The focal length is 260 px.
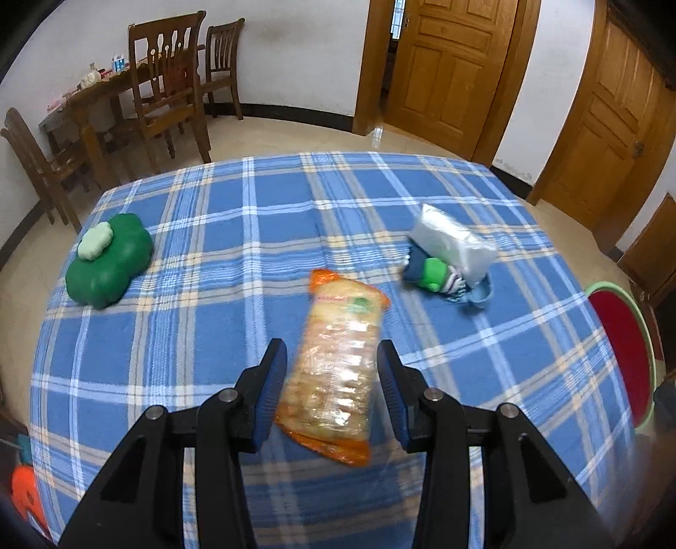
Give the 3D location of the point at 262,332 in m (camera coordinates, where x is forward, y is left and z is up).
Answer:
(0.149, 0.043, -0.032)

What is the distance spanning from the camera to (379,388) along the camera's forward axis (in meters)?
0.134

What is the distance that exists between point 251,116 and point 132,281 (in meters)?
2.230

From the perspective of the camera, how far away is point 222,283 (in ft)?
0.548

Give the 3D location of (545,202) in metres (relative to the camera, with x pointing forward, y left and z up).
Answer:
(1.458, -1.637, 0.593)

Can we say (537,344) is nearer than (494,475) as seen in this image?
No

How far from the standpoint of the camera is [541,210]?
1.371m

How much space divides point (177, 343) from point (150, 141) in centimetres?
124.6

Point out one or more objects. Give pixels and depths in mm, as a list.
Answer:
- orange cracker packet (334, 372): 117 mm

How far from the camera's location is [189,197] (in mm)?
224

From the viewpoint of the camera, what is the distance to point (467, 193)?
0.266 m

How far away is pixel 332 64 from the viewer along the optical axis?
4.249 ft

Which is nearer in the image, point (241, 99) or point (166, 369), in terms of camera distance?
point (166, 369)

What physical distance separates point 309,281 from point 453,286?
9.8cm

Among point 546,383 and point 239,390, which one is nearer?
point 239,390

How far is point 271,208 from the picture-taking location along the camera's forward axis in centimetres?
21.8

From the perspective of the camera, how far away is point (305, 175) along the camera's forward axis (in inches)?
9.99

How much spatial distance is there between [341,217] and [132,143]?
2568mm
